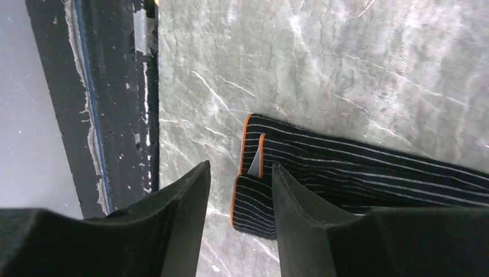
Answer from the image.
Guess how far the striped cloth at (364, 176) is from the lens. 14.1 centimeters.
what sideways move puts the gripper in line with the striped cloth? 7.1 centimeters to the right.
